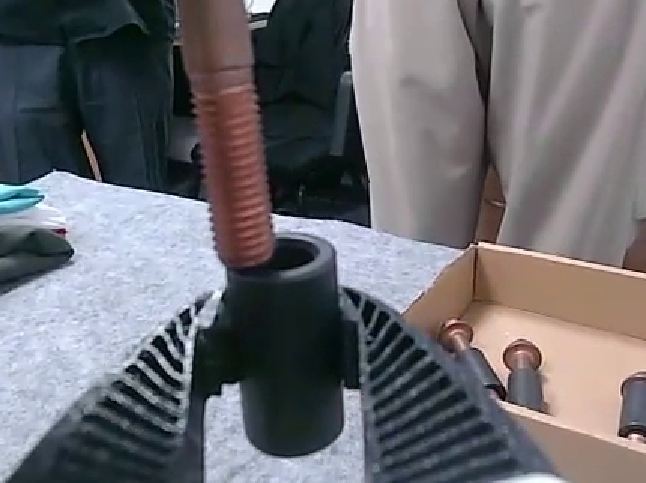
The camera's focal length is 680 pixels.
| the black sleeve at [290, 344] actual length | 4.2 cm. |
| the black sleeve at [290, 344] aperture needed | 2.4 cm. |
